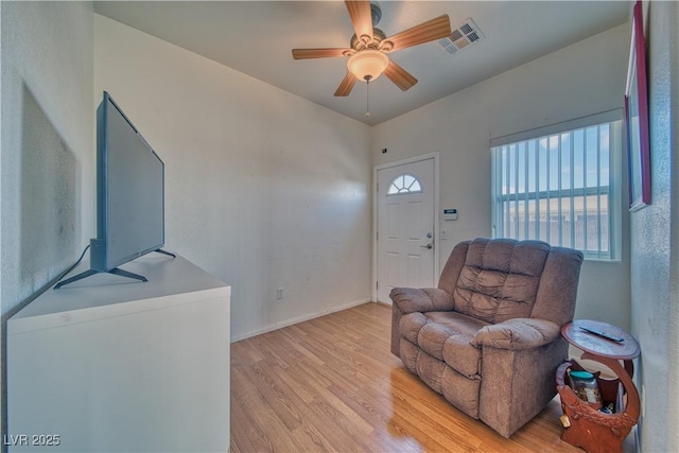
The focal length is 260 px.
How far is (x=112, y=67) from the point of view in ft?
6.54

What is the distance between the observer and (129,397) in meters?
0.73

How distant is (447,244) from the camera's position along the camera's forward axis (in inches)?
120

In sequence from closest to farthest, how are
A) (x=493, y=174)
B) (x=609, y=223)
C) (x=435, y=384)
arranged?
1. (x=435, y=384)
2. (x=609, y=223)
3. (x=493, y=174)

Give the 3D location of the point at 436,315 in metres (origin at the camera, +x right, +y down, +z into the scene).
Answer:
(0.76, 0.70, 2.00)

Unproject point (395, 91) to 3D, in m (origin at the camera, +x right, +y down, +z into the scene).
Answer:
(0.64, -1.55, 2.94)

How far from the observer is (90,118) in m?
1.84

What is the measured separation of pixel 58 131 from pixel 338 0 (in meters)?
1.76

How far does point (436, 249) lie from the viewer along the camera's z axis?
316 cm

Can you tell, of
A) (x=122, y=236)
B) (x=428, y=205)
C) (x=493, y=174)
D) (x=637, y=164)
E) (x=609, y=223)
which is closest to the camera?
(x=122, y=236)

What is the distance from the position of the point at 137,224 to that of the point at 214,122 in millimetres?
1644

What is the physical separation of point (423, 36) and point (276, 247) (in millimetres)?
2309

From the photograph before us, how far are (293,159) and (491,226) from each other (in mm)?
2318

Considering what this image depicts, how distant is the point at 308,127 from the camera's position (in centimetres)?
320

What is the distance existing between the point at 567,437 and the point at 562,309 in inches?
26.7

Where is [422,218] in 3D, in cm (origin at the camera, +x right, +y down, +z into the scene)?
(109, -11, 333)

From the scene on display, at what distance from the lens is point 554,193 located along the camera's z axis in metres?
2.28

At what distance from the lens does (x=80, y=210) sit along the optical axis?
1.53m

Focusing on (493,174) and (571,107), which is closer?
(571,107)

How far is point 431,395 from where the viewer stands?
1.75 metres

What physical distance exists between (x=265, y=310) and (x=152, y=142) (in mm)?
1908

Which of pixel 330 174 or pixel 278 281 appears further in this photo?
pixel 330 174
